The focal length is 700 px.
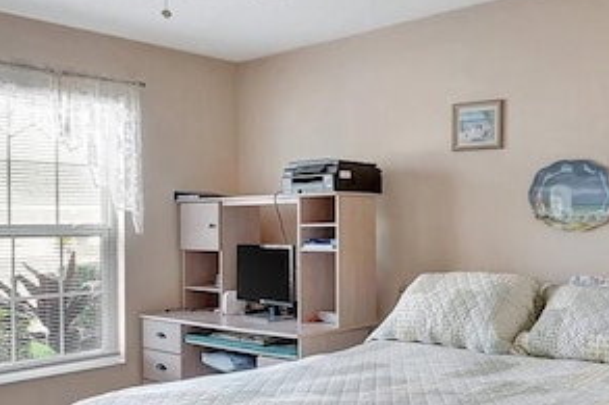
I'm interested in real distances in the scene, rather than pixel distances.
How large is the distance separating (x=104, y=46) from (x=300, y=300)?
192 centimetres

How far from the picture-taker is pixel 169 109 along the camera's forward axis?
4732mm

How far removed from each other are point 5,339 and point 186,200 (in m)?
1.32

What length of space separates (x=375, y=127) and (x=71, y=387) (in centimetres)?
233

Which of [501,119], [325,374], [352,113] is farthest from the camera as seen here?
[352,113]

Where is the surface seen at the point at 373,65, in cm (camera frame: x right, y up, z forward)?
(42, 80, 422)

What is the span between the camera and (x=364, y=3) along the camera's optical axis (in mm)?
3733

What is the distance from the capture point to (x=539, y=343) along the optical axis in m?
2.78

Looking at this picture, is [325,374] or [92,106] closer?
[325,374]

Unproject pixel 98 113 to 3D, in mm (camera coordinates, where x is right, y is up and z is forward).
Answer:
(-1187, 510, 4383)

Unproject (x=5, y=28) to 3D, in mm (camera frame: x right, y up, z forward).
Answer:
(-1564, 910, 4066)

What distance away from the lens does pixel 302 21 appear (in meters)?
4.11

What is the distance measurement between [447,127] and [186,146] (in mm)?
1837

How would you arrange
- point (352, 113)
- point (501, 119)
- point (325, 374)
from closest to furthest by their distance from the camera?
point (325, 374), point (501, 119), point (352, 113)

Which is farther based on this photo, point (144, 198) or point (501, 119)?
point (144, 198)

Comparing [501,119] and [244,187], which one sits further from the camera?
[244,187]

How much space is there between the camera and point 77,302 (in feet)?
14.3

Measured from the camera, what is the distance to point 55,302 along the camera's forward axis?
427 cm

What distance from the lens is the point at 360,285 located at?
3891 millimetres

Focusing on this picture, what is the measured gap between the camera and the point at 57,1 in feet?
12.6

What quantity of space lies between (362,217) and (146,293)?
155 centimetres

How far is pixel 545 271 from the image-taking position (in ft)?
10.9

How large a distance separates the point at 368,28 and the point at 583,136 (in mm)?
1504
